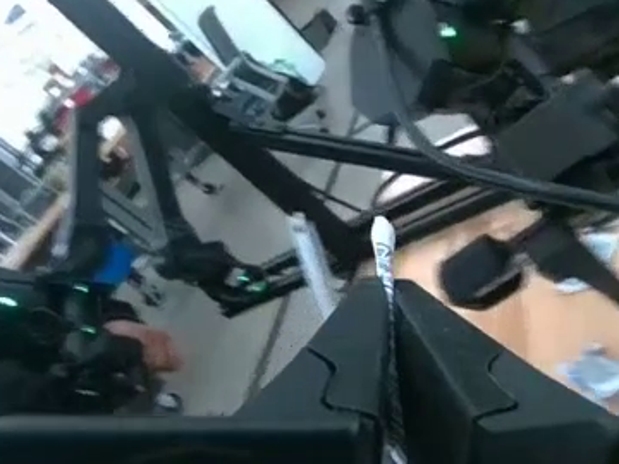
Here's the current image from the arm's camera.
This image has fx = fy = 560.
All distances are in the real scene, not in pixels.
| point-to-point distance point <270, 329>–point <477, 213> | 2110 mm |
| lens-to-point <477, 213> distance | 596 mm |
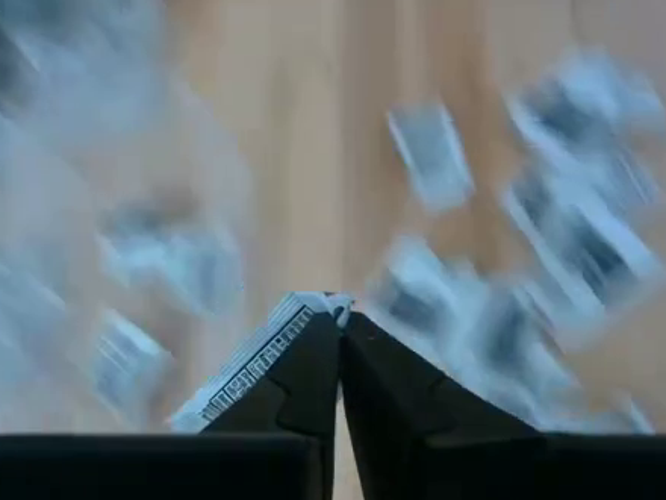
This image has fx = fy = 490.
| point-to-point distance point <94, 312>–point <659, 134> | 323 mm |
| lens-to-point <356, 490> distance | 232 mm |
